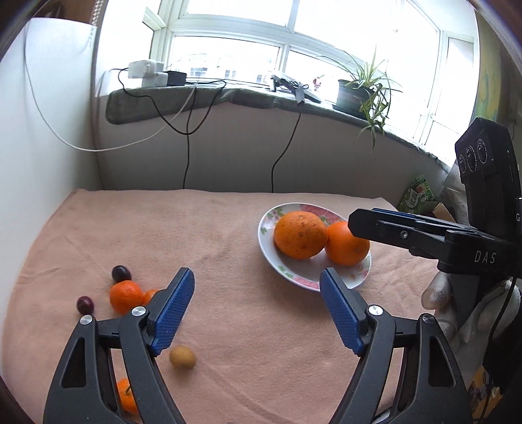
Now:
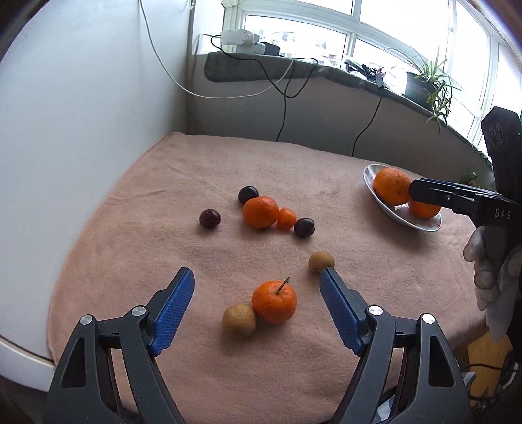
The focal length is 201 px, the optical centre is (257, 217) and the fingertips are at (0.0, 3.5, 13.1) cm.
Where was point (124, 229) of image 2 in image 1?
[32, 311]
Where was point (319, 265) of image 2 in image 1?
[177, 364]
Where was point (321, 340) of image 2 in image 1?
out of view
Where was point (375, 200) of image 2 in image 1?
[268, 261]
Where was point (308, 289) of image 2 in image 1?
[173, 383]
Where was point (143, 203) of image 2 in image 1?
[44, 283]
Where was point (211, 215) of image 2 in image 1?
[83, 304]
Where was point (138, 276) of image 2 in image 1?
[44, 357]
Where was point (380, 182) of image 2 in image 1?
[279, 235]
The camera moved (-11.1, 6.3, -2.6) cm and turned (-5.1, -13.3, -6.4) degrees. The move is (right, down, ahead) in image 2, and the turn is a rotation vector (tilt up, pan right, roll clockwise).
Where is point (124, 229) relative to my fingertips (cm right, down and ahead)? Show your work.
In image 1: (32, 311)
Lens distortion: too large to triangulate
Estimated depth ≈ 20.3 cm
Right of the camera ≈ -15.9 cm
Down from the camera ≈ 1.5 cm
Offset = (right, down, depth) - fingertips = (-15.9, 1.5, 20.3) - (0.0, 3.5, 13.1) = (-15.9, -2.0, 7.2) cm
Would the fingertips close on that exact spot? no
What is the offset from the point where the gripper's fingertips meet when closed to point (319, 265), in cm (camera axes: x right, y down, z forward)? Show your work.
In image 1: (177, 364)
Lens distortion: too large to triangulate
Estimated depth ≈ 18.2 cm
Right of the camera ≈ 6.0 cm
Down from the camera ≈ 4.7 cm
Offset = (right, down, depth) - fingertips = (6.0, 4.7, 18.2) - (0.0, 3.5, 13.1) = (6.0, 1.2, 5.1) cm
Would the fingertips close on that exact spot? no
